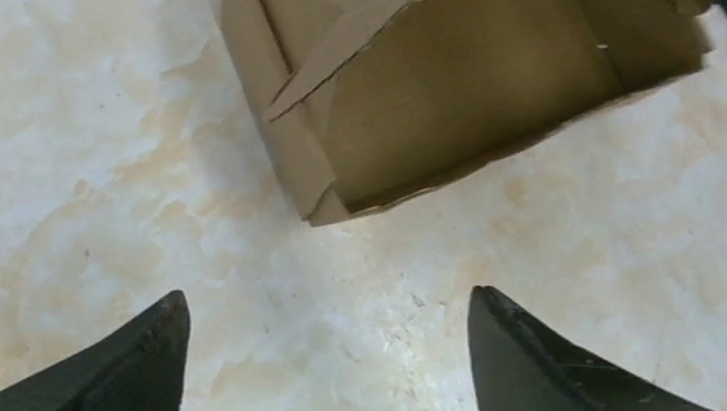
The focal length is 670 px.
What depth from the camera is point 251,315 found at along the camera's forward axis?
27.4cm

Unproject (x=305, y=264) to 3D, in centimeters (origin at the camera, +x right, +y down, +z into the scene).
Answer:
(-2.5, 2.5, 28.4)

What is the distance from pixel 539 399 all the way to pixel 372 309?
7.90 inches

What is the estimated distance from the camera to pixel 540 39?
0.333 metres

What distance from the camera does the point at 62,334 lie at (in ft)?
0.817

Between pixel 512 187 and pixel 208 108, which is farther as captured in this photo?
pixel 512 187

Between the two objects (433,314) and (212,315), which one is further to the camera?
(433,314)

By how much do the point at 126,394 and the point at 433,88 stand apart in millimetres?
239

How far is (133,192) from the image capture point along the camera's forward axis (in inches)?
10.41

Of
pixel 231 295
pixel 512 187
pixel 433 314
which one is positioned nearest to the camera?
pixel 231 295

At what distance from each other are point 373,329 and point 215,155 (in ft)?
0.330

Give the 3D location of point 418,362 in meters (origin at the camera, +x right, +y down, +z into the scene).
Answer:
(0.024, 0.069, 0.295)

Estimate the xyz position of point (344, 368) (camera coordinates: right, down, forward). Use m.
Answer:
(-0.009, 0.069, 0.284)

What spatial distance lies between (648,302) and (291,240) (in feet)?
0.607

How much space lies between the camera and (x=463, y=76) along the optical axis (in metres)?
0.315

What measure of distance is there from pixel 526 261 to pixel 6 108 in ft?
0.769

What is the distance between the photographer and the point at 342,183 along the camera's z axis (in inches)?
11.34

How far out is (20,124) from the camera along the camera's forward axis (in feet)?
0.832

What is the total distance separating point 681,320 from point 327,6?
254 mm

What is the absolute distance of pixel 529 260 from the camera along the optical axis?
12.59 inches

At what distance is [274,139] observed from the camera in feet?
0.892

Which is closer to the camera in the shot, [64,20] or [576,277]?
[64,20]

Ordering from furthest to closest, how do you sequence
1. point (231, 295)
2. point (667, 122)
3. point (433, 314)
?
point (667, 122)
point (433, 314)
point (231, 295)
